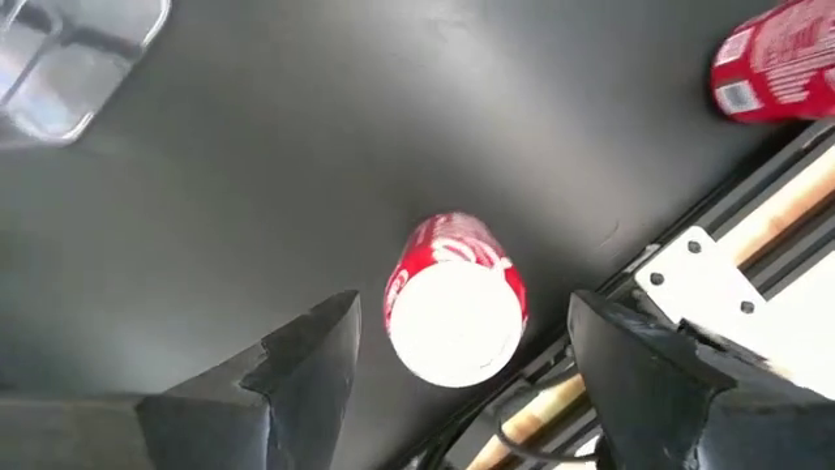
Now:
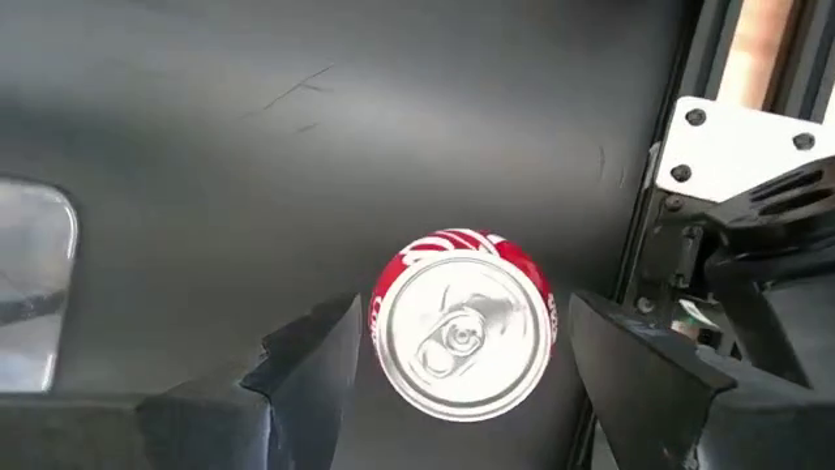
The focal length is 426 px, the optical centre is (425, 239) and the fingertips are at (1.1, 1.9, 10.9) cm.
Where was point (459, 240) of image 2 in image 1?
[481, 256]
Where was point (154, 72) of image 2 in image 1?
out of view
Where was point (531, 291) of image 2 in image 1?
[516, 310]
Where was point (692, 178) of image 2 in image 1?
[660, 287]
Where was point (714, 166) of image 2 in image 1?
[681, 288]
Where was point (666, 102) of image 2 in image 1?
[684, 218]
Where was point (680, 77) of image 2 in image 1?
[708, 208]
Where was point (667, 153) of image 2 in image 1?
[657, 259]
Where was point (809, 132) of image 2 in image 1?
[754, 303]
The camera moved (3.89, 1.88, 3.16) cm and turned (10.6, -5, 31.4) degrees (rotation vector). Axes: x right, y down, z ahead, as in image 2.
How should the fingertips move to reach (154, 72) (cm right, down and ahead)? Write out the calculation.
Same point in image 1: out of view, so can't triangulate
Estimated depth ≈ 26.3 cm
Right of the camera ≈ -17.0 cm
Down from the camera ≈ -10.4 cm
From the fingertips = (right, down, depth) − fingertips = (-17.0, -10.4, 26.3) − (1.1, 1.9, 10.9) = (-18.1, -12.3, 15.4) cm
Is that point where the fingertips would close? no
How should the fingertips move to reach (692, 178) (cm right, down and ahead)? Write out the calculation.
Same point in image 1: (660, 287)
Lens distortion: small
With the camera's turn undone = (660, 287) rotated by (-10.6, 5, -31.4) degrees = (724, 219)
Disparity in y = 219 − 178 = 41 px
Pixels from centre = 219 − 239 = -20 px
Depth = (focal length × move down − pixels from centre × move ahead) ÷ disparity = (426 × 1.88 − (-20) × 3.16) ÷ 41 = (800.88 − (-63.2)) ÷ 41 = 864.08 ÷ 41 = 21.1 cm
Right of the camera = (x − centre x) × depth ÷ focal length = (692 − 425) × 21.1 ÷ 426 = 13.2 cm
Down from the camera = (y − centre y) × depth ÷ focal length = (178 − 239) × 21.1 ÷ 426 = -3.0 cm
From the fingertips = (right, down, depth) − fingertips = (13.2, -3.0, 21.1) − (1.1, 1.9, 10.9) = (12.1, -4.9, 10.2) cm
Is that point where the fingertips would close? no
